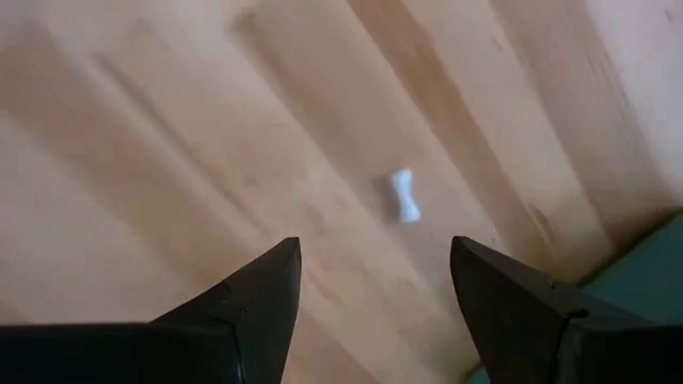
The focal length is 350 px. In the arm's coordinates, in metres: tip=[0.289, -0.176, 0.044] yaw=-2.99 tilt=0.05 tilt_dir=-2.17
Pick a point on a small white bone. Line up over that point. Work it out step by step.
Small white bone: at (401, 177)
Where the gripper would land: (367, 197)
Error right in the image ~ 0.015 m
Error up in the image ~ 0.009 m
Image right, in the arm's axes = (cos(yaw), sin(yaw)) = (cos(-2.99), sin(-2.99)) = (-0.989, -0.151)
Image up, in the arm's axes = (-sin(yaw), cos(yaw)) = (0.151, -0.989)
Move = error right * image right + error up * image up = 0.015 * (-0.989, -0.151) + 0.009 * (0.151, -0.989) = (-0.013, -0.011) m
New position = tip + move = (0.289, -0.176) + (-0.013, -0.011) = (0.276, -0.187) m
Length of the move = sqrt((-0.013)**2 + (-0.011)**2) = 0.017 m
Lined up before the move (within 0.02 m)? 0.017 < 0.02, so yes
